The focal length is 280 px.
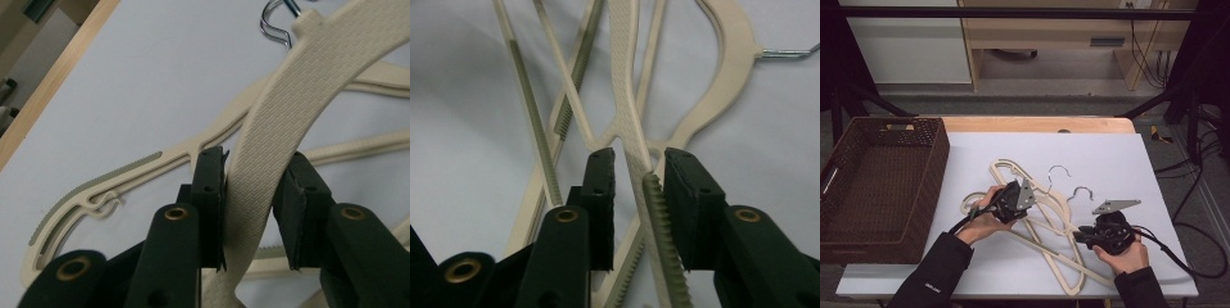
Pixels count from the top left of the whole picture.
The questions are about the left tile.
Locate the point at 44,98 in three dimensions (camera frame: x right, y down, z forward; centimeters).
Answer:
(-20.9, -7.3, 37.4)

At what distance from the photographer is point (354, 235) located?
61mm

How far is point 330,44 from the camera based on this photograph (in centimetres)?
6.9

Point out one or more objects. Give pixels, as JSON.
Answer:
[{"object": "top hanger", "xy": [282, 121]}]

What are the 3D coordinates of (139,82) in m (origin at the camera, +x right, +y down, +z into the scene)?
(-0.062, -0.067, 0.265)

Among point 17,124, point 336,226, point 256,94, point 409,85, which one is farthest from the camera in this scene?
point 17,124

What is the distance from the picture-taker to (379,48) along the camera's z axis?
6.8cm

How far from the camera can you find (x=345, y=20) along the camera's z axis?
2.65 inches

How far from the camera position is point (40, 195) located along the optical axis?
0.848ft

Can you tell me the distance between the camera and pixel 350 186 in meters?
0.144

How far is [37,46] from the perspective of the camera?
1.931 m

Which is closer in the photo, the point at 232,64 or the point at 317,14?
the point at 317,14

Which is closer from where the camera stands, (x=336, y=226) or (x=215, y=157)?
(x=336, y=226)

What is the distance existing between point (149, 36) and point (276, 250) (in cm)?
24.4

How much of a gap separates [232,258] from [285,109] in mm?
52

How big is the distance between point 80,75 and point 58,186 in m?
0.134

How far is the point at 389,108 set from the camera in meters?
0.152

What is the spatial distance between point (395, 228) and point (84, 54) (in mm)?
344
